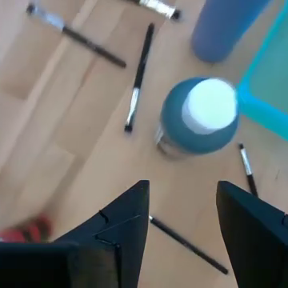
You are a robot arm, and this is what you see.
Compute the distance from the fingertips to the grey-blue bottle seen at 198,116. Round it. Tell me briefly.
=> Something like 4 cm.
